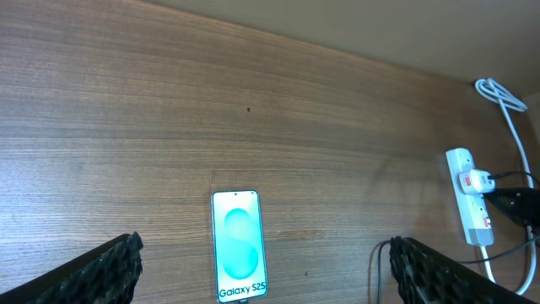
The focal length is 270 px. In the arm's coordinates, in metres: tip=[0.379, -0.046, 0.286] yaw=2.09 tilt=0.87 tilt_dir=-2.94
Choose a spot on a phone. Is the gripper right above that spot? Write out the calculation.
Phone: pixel (239, 241)
Where the gripper would land: (187, 252)
Offset right in the image ≈ 0.068 m
Offset up in the image ≈ 0.016 m
Image right, in the arm's axes = (cos(yaw), sin(yaw)) = (cos(2.09), sin(2.09)) = (-0.496, 0.868)
Image up, in the arm's axes = (-sin(yaw), cos(yaw)) = (-0.868, -0.496)
Move = offset right × image right + offset up × image up = 0.068 × (-0.496, 0.868) + 0.016 × (-0.868, -0.496) = (-0.048, 0.051) m
New position = tip + move = (0.379, -0.046) + (-0.048, 0.051) = (0.331, 0.005) m
Distance to move = √((-0.048)² + 0.051²) = 0.070 m
Lined up (within 0.02 m)? 0.070 ≥ 0.02, so no
